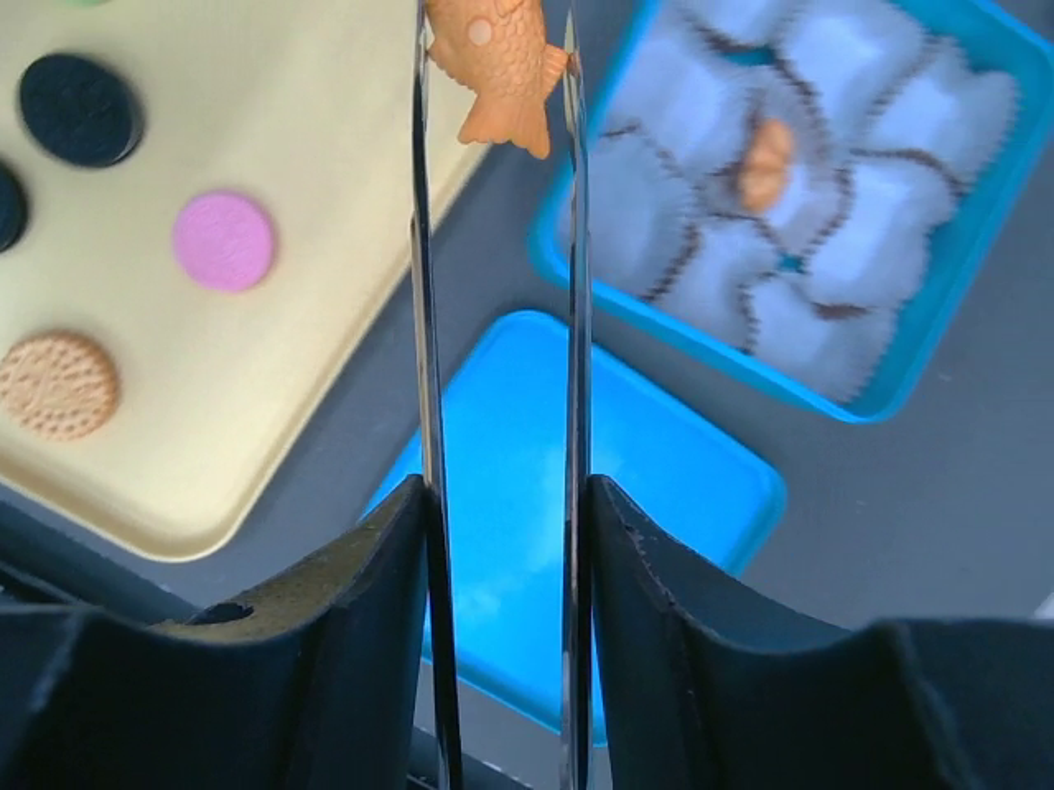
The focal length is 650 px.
The pink cookie @ x=221, y=234 width?
Answer: Approximately 44 mm.
Which of the blue lid @ x=694, y=478 or the black cookie @ x=83, y=114 is the shorter distance from the camera?
Answer: The black cookie.
Guess how far the yellow tray is from the lens.
Answer: Approximately 292 mm.
